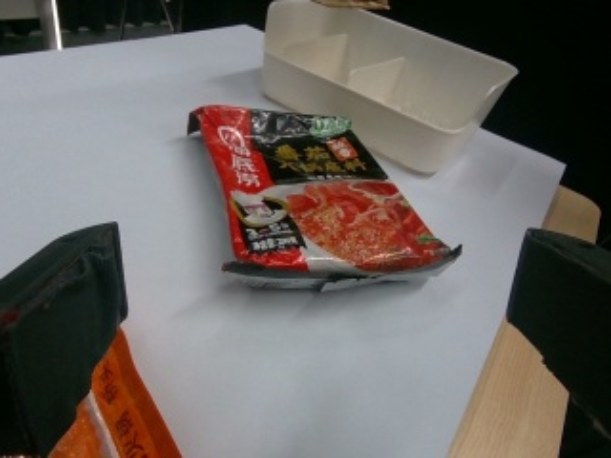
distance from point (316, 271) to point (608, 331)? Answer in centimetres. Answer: 15.9 centimetres
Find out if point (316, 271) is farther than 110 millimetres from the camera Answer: yes
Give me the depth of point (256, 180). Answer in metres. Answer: 0.292 metres
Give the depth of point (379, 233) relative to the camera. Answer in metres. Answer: 0.254 metres
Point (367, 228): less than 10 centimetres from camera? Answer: no
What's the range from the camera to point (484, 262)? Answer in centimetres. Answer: 32.0 centimetres
